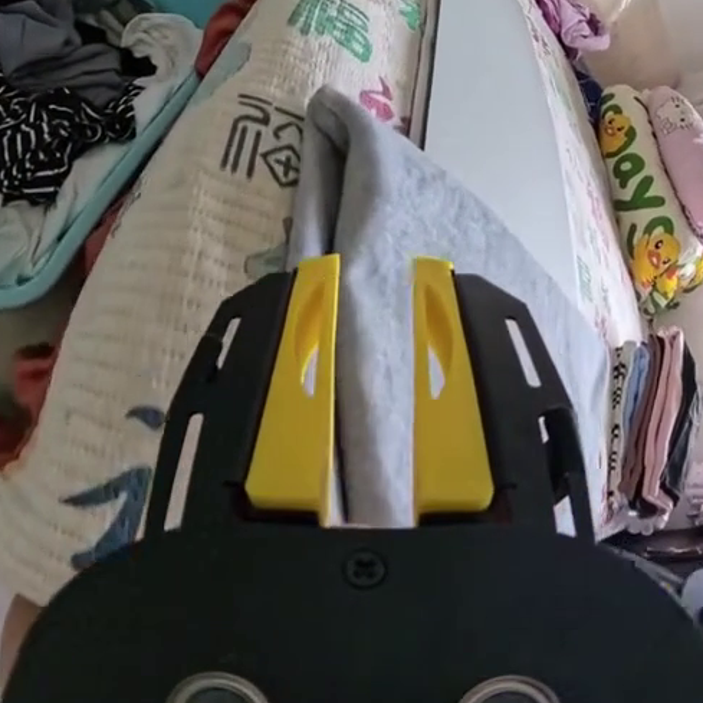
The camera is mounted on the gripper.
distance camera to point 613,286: 98.1 centimetres
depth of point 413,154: 26.2 centimetres
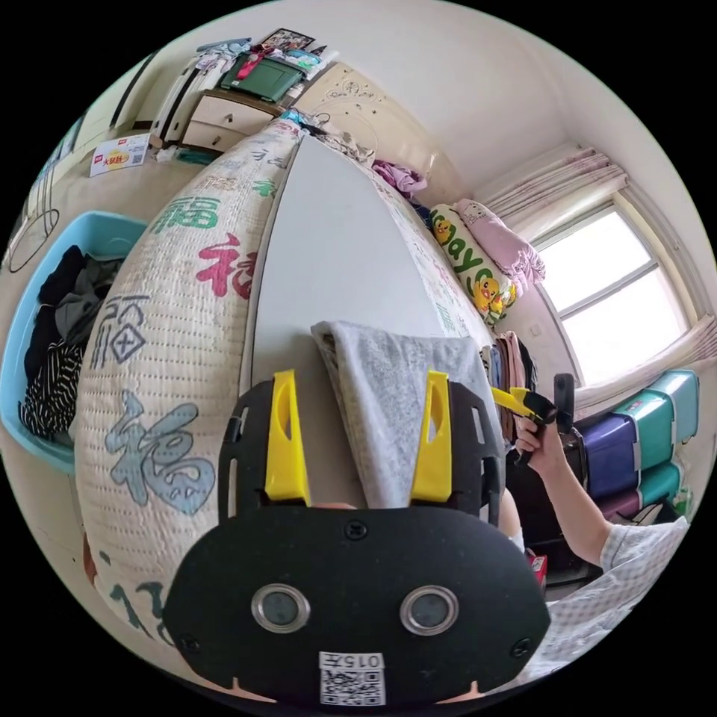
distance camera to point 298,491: 6.1 centimetres
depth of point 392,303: 38.2 centimetres
